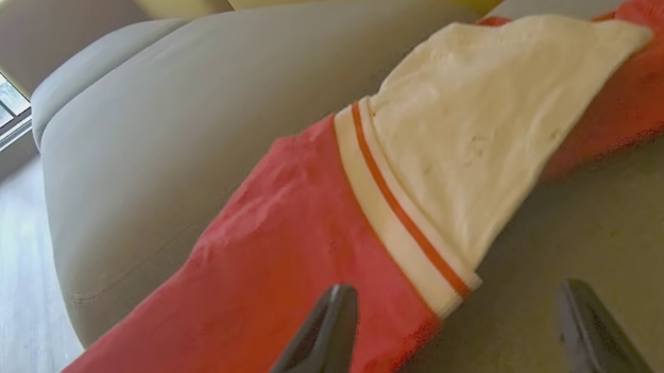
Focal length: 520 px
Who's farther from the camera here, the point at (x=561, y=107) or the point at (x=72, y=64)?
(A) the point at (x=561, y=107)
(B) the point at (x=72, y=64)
(B)
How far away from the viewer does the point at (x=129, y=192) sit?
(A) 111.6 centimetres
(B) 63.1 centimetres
(B)
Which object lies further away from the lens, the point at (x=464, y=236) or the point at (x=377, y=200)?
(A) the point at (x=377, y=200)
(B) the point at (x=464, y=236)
(A)
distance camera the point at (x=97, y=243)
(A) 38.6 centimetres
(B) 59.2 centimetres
(B)
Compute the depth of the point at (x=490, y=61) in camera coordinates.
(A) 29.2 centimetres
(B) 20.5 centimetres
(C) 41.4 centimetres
(B)
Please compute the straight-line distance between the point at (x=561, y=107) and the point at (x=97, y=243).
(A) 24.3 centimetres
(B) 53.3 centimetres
(B)
